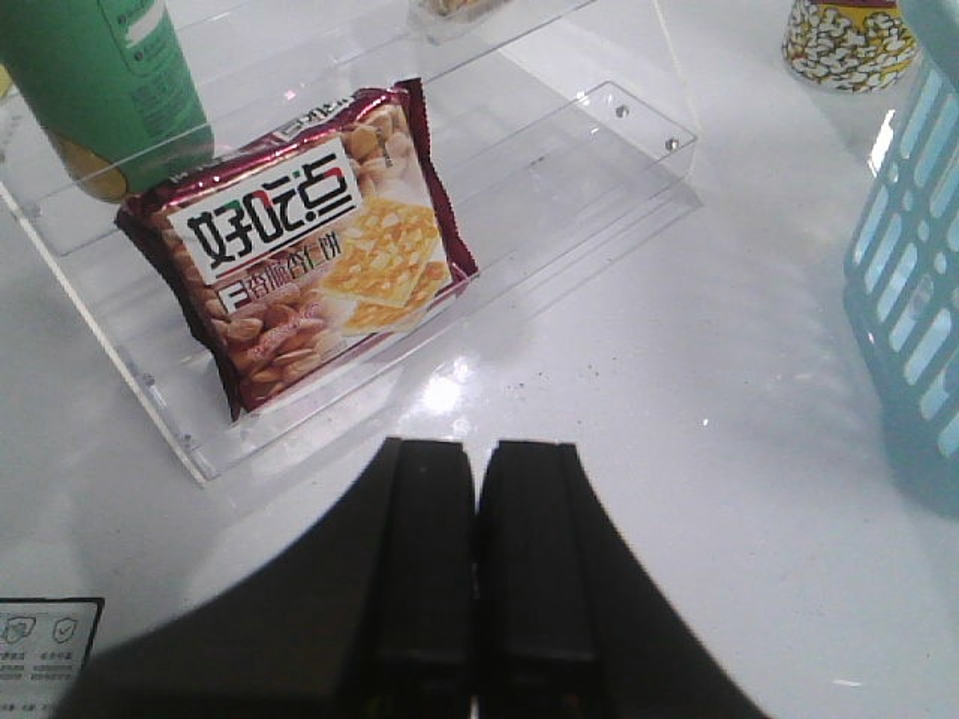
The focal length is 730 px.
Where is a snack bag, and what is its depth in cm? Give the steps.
Pixel: (310, 243)
Edge pixels: (183, 308), (437, 180)
Span in pixels = sqrt((437 - 183)^2 + (308 - 180)^2) = 284 px
True span ≈ 13.4 cm
Depth = focal length * true span / span in pixels = 730 * 13.4 / 284 = 34.4 cm
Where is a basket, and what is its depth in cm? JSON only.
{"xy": [904, 253], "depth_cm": 34.8}
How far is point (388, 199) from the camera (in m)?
0.35
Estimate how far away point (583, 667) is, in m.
0.07
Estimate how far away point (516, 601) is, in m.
0.08
